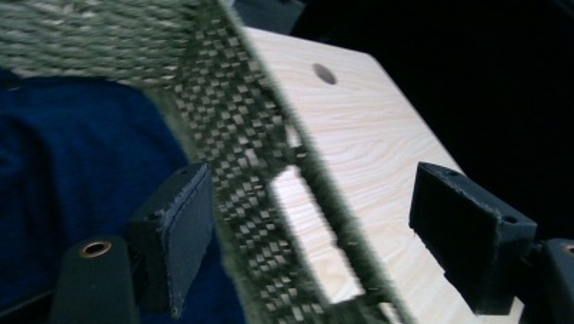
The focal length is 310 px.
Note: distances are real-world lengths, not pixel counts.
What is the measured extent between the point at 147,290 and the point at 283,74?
40.6cm

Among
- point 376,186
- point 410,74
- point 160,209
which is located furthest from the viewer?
point 410,74

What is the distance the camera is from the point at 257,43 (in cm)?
45.4

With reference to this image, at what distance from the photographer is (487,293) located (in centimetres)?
7.1

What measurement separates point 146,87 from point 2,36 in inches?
3.91

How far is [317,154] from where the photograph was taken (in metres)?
0.171

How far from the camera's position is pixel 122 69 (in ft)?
0.833

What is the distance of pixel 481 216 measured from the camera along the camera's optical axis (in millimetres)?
72

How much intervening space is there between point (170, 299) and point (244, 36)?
17.6 centimetres

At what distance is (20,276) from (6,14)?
0.514 feet

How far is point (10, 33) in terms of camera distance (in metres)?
0.198

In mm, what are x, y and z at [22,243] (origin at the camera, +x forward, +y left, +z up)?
(151, 131, -40)

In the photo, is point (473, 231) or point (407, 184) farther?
point (407, 184)

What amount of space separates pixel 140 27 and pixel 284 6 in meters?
2.466

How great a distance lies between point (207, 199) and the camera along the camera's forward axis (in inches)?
3.68

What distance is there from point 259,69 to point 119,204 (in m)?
0.117

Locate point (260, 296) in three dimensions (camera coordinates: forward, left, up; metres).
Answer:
(0.219, 0.019, -0.095)

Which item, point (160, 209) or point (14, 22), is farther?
point (14, 22)

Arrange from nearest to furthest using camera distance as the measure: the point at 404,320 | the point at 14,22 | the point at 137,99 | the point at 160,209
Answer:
1. the point at 160,209
2. the point at 404,320
3. the point at 14,22
4. the point at 137,99

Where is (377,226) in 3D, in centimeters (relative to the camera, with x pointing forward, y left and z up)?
(36.7, -10.7, -7.6)

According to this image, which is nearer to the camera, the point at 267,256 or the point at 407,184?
the point at 267,256

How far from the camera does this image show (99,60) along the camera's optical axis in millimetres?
239

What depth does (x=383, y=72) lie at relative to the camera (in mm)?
698
